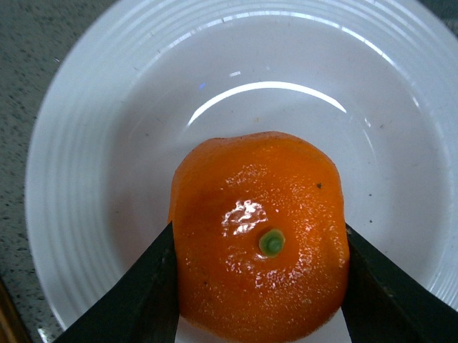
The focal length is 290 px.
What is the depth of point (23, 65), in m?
0.160
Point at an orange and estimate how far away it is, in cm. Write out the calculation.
Location: (250, 192)
Opposite edges: (175, 248), (344, 228)
Size in pixels = sqrt((344 - 175)**2 + (248 - 228)**2) = 170 px
True size ~ 4.9 cm
Depth = focal length * true size / size in pixels = 290 * 4.9 / 170 = 8.4 cm
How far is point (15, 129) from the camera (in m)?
0.155
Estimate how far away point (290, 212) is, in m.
0.079
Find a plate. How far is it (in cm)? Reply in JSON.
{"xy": [355, 76], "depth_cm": 15.5}
